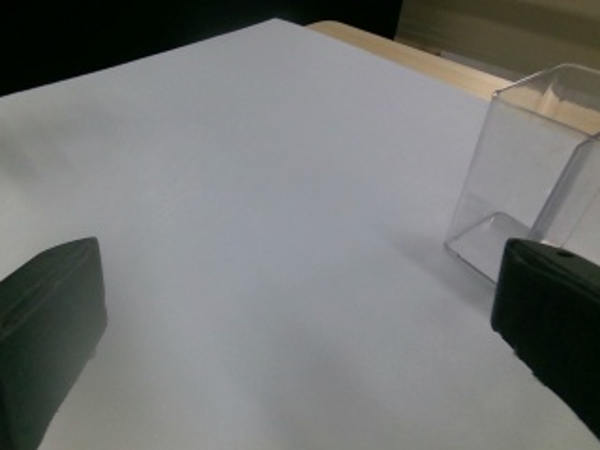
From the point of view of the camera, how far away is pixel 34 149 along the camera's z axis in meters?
0.347

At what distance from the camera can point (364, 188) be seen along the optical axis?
0.306m

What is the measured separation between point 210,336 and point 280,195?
0.122m

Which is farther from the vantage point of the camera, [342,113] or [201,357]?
[342,113]

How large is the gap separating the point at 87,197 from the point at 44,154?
0.087m

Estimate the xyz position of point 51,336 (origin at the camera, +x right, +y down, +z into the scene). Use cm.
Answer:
(-4.1, 1.8, 6.3)

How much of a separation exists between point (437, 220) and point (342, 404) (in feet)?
0.471

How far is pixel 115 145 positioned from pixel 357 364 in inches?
11.05

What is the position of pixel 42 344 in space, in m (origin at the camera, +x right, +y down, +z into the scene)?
(-0.041, 0.019, 0.061)

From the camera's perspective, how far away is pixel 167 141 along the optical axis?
35.4 centimetres

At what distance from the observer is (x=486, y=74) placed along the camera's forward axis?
1.612ft

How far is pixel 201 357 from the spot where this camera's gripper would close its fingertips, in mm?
122

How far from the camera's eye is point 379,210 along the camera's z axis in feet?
0.945

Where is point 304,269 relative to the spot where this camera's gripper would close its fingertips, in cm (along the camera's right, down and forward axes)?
(0.4, 2.0, 13.7)

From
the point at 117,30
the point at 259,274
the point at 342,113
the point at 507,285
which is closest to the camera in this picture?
the point at 507,285

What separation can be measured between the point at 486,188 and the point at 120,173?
263mm

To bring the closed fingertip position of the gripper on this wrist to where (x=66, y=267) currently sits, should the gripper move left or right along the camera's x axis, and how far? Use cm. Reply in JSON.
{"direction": "left", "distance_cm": 4.0}

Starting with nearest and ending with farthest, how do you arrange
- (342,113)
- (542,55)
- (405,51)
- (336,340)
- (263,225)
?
(336,340) → (263,225) → (342,113) → (405,51) → (542,55)

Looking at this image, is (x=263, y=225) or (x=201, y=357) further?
(x=263, y=225)

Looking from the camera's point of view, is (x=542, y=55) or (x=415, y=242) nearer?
(x=415, y=242)

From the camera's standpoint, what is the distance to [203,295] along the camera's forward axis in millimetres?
235

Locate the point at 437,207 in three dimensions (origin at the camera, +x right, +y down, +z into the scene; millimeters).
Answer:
(94, -12, 290)

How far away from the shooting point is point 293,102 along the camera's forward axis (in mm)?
404

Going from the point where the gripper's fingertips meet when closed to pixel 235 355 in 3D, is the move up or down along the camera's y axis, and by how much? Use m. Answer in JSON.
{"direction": "down", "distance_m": 0.061}

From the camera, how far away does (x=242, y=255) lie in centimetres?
25.7

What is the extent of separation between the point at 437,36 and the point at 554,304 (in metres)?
1.729

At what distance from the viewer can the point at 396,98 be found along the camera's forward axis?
1.332 feet
